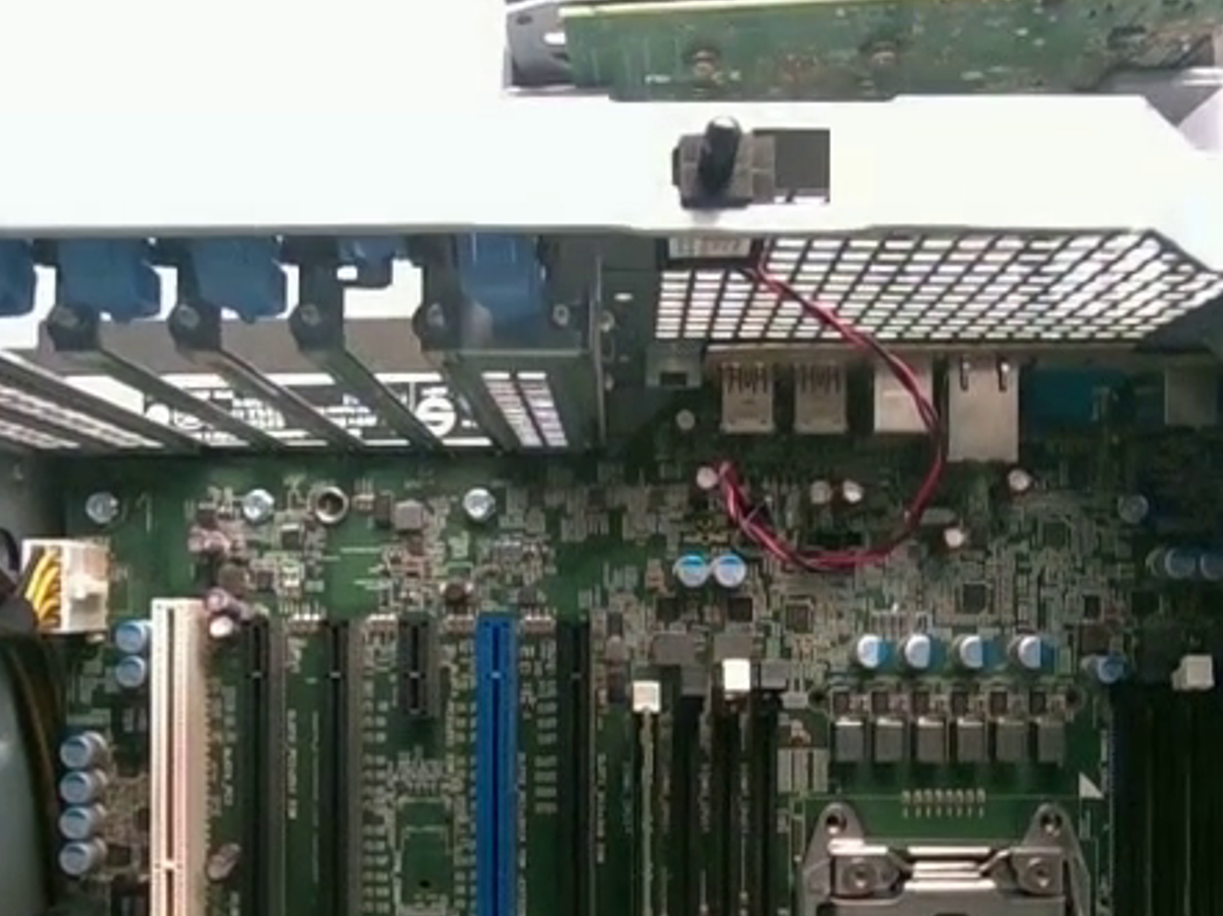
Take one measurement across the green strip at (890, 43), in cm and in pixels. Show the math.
Actual span ≈ 14.6 cm
Edges: (572, 59), (1219, 28)
Apparent span = √((1219 - 572)² + (59 - 28)²) = 648 px
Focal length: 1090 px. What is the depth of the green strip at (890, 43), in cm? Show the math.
Depth = focal length × actual span / apparent span = 1090 × 14.6 / 648 = 24.6 cm
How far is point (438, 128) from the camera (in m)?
0.137
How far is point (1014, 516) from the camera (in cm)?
28.7
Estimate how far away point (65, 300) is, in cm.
17.9
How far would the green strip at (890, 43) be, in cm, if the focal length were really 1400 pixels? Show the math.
Depth = focal length × actual span / apparent span = 1400 × 14.6 / 648 = 31.5 cm
